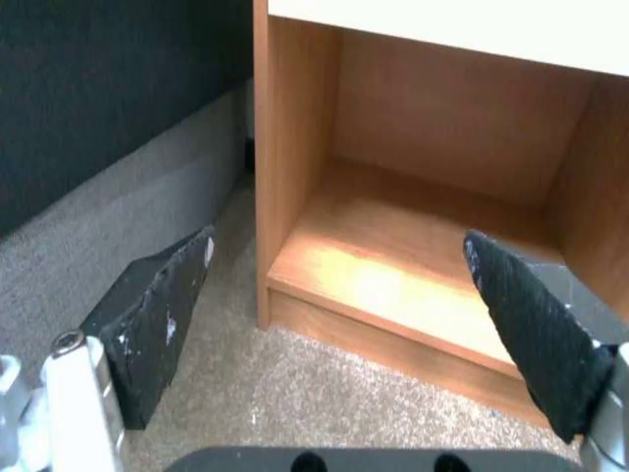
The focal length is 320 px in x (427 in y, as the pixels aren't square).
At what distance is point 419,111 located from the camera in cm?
55.5

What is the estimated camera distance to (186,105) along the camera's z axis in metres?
0.374

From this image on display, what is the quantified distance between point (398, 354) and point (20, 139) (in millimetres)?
390

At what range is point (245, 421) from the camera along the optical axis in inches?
13.93

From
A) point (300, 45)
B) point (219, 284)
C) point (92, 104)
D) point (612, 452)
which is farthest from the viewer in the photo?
point (219, 284)

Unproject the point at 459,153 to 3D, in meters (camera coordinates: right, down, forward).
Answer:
(0.253, -0.109, 0.561)

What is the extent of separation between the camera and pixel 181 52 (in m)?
0.342

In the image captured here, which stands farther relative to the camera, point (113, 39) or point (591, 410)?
point (113, 39)

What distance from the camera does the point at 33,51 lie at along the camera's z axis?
0.212 metres

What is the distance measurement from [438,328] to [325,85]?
1.001 ft

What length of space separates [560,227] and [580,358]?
1.682 ft

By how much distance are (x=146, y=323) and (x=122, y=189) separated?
30.1 cm

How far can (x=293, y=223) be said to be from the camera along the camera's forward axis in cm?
46.6

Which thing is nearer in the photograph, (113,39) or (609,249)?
(113,39)

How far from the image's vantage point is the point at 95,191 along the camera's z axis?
30.4 centimetres

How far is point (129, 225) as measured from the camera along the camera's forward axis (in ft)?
1.162

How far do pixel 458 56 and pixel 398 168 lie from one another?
0.171 metres

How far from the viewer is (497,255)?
10.4cm

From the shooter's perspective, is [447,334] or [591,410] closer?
[591,410]

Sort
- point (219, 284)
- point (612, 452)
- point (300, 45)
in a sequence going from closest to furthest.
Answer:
point (612, 452), point (300, 45), point (219, 284)

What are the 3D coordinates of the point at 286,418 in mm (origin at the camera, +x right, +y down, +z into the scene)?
(-32, 154, 360)

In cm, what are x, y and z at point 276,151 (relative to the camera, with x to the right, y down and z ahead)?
(-4.1, -6.8, 34.6)

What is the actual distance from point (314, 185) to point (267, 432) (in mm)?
299
